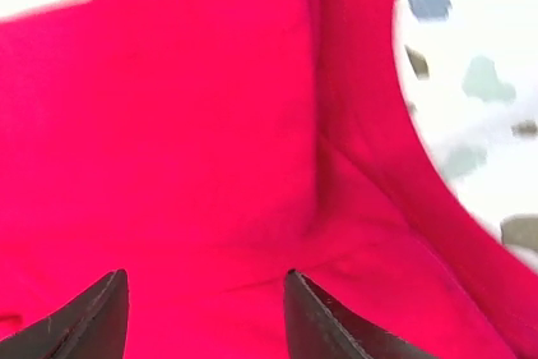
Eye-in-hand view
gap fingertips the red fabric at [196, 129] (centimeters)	8.4
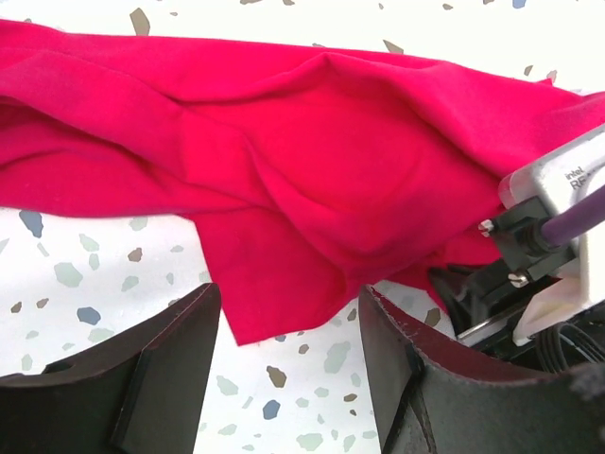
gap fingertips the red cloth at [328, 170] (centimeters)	12.6
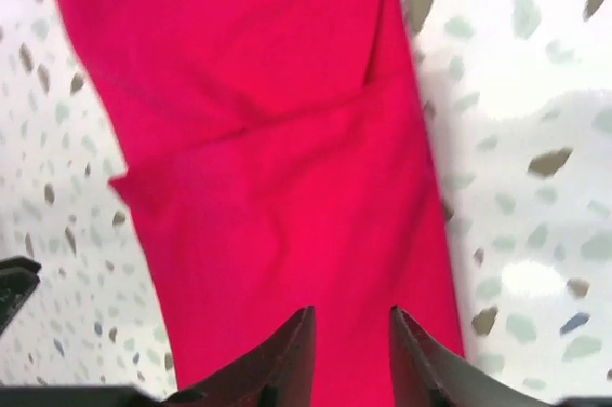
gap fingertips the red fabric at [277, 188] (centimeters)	14.3
